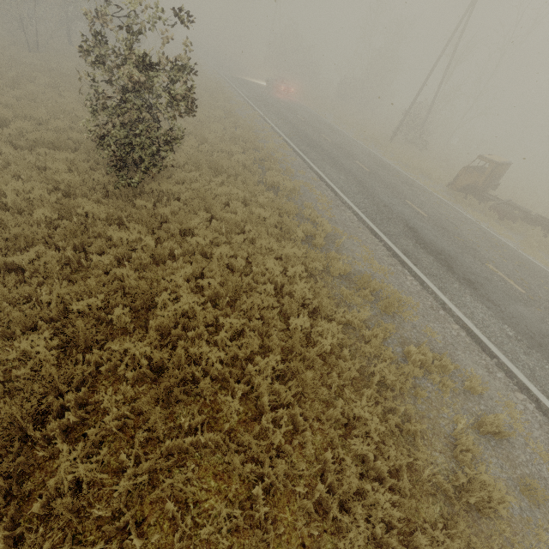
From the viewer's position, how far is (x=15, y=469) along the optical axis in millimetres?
3408

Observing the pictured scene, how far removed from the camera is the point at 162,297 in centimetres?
584

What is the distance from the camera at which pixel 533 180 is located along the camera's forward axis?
25.6m

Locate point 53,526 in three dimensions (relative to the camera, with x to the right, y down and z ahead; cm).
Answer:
(-274, 313, 341)

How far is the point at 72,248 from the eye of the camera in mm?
6855

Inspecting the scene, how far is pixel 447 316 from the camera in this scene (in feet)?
26.1

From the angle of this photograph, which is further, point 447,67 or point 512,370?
point 447,67

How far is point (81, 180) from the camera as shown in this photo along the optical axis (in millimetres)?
8359

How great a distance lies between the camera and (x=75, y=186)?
8.27 metres

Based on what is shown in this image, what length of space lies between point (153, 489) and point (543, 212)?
2573 centimetres

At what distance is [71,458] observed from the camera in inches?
140

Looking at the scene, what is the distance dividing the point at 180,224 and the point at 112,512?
22.0 feet

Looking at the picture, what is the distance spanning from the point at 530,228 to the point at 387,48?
31118 mm

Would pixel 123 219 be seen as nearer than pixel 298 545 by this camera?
No

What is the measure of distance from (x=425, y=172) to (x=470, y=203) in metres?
4.35

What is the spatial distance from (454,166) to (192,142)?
2255 cm

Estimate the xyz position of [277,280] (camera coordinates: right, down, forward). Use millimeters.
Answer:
(81, 151, 7418)

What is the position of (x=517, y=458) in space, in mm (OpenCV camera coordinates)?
(4641, 3511, 5238)

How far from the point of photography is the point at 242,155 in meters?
12.7

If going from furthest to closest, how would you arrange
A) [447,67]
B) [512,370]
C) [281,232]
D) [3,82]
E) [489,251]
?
[447,67] > [3,82] > [489,251] > [281,232] > [512,370]

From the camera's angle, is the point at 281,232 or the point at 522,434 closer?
the point at 522,434

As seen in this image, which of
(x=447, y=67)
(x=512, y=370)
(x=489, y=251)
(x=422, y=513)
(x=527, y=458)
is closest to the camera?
(x=422, y=513)
